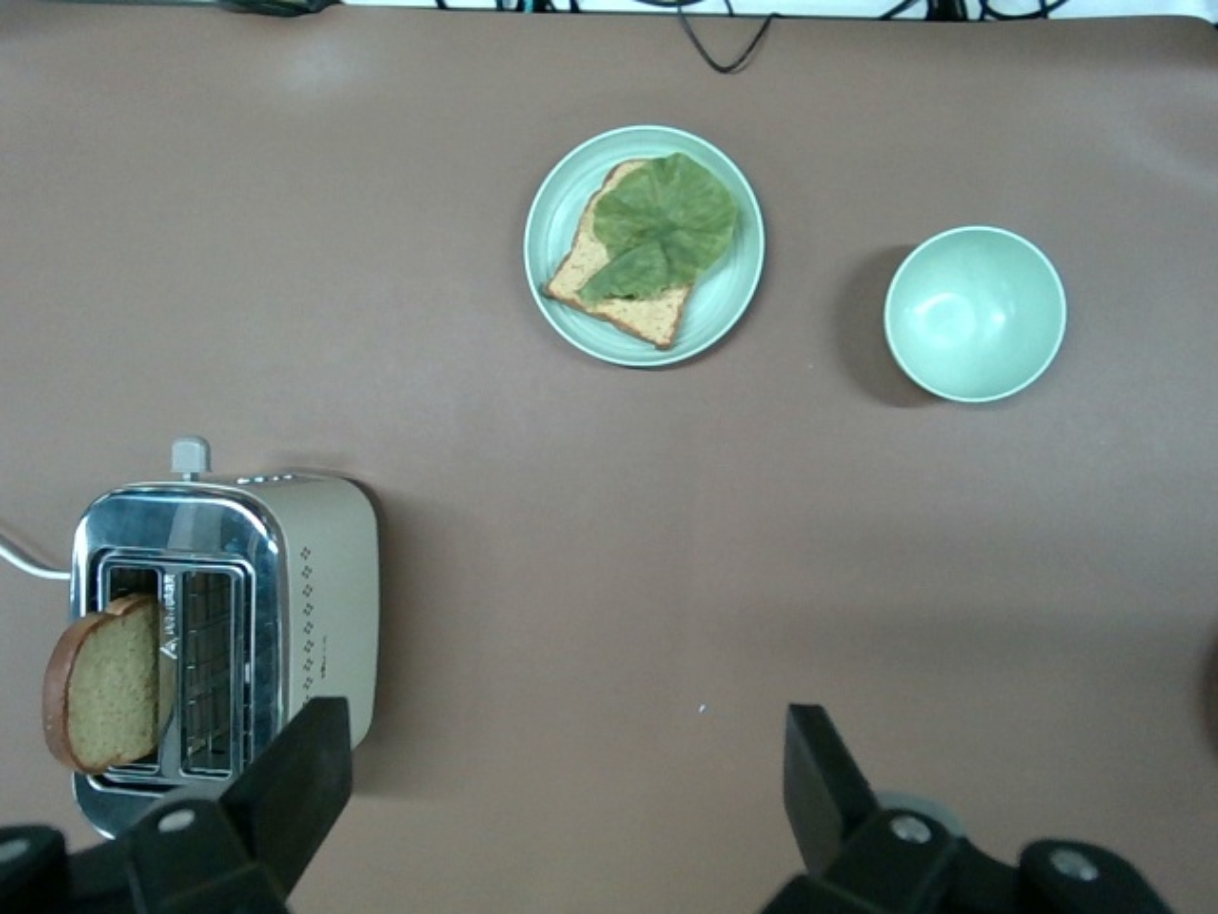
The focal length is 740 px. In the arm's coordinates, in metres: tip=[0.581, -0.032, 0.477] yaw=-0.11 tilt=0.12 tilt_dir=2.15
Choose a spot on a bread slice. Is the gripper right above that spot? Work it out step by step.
Bread slice: at (99, 684)
Where the gripper would land: (649, 540)
Gap right in the image: about -0.346 m
Gap up in the image: about -0.070 m
Image right, in the arm's axes = (cos(yaw), sin(yaw)) = (cos(-0.11), sin(-0.11)) = (0.994, -0.110)
Image up, in the arm's axes = (-sin(yaw), cos(yaw)) = (0.110, 0.994)
Move = gap right * image right + gap up * image up = -0.346 * (0.994, -0.110) + (-0.070) * (0.110, 0.994) = (-0.352, -0.032) m
Target = tip + move = (0.581, -0.032) + (-0.352, -0.032) = (0.229, -0.064) m
Length of the move = sqrt((-0.352)^2 + (-0.032)^2) = 0.353 m
Lined up (within 0.02 m)? 0.353 >= 0.02, so no
